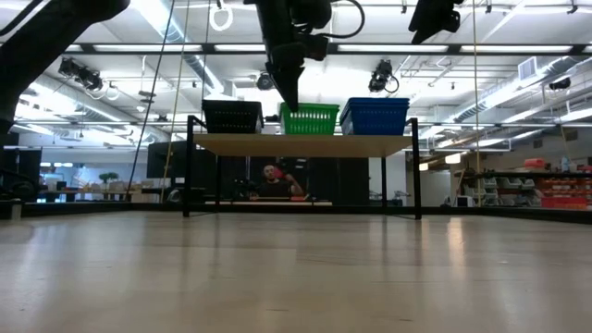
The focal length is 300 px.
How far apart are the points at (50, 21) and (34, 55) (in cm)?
5.1
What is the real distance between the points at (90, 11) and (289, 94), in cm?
31.9
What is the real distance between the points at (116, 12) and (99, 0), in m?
0.049
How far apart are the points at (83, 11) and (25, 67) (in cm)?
10.9
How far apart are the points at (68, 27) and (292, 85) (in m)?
0.338
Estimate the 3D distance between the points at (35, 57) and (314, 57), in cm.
42.3
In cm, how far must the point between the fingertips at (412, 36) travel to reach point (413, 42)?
1.9
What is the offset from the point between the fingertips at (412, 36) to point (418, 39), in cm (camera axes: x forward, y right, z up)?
1.3, 1.6, 0.1
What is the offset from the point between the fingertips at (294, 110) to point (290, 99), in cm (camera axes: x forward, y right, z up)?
-1.5, -0.7, 1.8
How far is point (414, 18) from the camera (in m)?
0.480
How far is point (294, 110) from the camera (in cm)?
55.8
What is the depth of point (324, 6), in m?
0.548
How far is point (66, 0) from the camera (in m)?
0.417
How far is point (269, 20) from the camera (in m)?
0.518
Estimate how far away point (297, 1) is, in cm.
53.8
